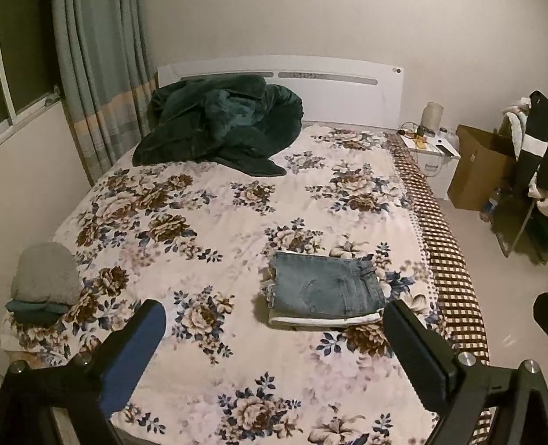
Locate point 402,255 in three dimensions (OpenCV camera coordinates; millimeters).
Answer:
(453, 115, 869)

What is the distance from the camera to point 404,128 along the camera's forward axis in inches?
70.56

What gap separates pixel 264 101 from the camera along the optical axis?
149.3 cm

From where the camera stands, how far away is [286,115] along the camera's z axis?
62.88 inches

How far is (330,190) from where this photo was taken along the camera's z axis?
1.17 m

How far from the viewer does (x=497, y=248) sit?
4.949 ft

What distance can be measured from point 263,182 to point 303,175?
0.20m

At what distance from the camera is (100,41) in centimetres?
110.4

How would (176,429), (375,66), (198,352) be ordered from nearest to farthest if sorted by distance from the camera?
(176,429) → (198,352) → (375,66)

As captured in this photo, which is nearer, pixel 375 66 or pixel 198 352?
pixel 198 352

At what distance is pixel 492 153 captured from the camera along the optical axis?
1.42 m

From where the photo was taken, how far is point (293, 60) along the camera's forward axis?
1617 millimetres

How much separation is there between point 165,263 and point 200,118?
0.81 m

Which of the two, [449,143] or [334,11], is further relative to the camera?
[449,143]

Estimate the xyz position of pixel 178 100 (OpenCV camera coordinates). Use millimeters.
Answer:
(-605, -776, 1506)

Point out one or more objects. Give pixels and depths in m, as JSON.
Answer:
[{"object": "dark green blanket", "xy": [222, 122], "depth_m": 1.232}, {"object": "floral bed", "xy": [200, 241], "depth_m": 0.933}]

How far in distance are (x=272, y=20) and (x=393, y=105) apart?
1.05 m

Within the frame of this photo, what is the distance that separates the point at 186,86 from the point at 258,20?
68.5cm
